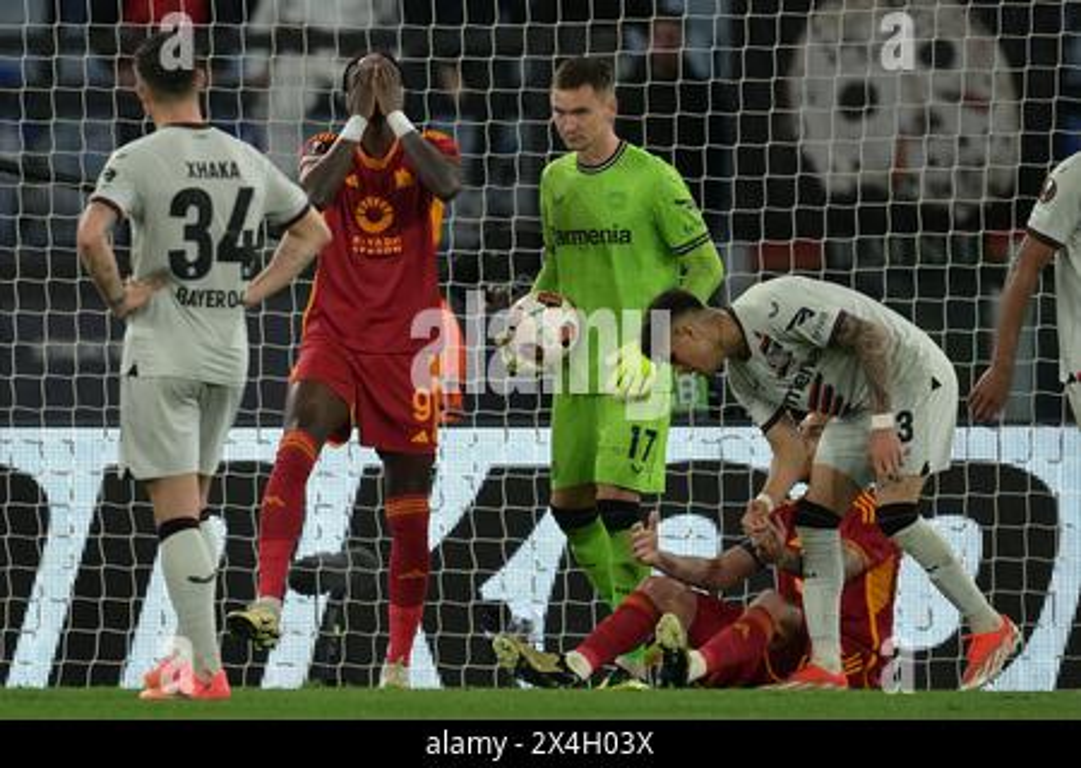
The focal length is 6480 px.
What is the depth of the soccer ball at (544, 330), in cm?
2079.7
